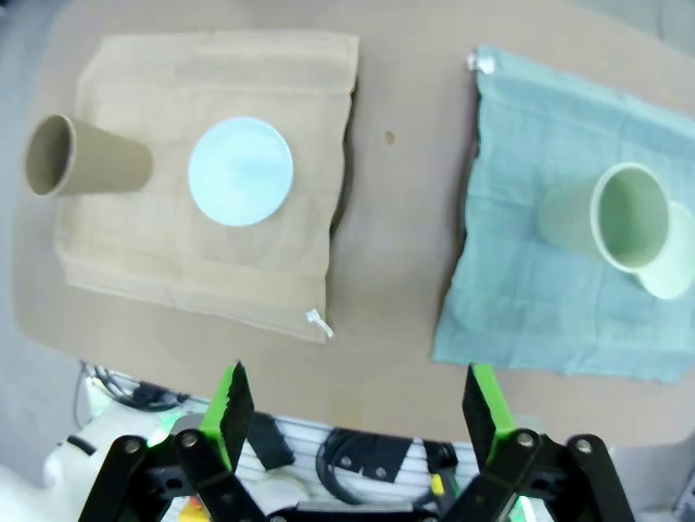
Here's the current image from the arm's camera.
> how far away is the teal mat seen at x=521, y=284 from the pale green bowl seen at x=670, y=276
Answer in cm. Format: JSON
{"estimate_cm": 19.6}
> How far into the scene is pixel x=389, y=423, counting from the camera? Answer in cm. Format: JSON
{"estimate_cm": 46.9}
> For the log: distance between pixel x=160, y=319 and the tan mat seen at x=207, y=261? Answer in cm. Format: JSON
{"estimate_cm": 11.7}
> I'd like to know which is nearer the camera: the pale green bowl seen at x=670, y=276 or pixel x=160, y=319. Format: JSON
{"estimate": "pale green bowl seen at x=670, y=276"}
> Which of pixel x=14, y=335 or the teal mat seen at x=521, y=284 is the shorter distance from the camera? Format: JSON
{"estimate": "teal mat seen at x=521, y=284"}
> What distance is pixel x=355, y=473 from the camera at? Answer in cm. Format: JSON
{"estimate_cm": 62.5}
